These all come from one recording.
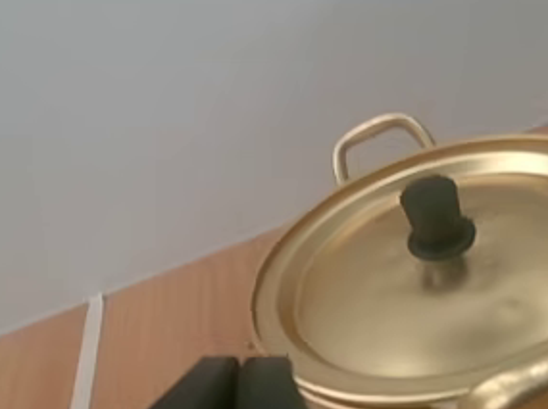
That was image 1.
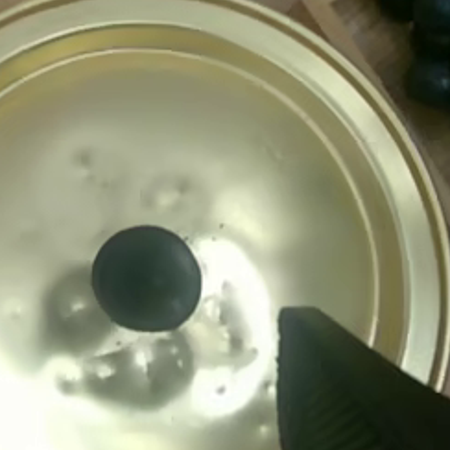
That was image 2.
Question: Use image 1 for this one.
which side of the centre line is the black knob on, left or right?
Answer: right

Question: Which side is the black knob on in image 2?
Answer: left

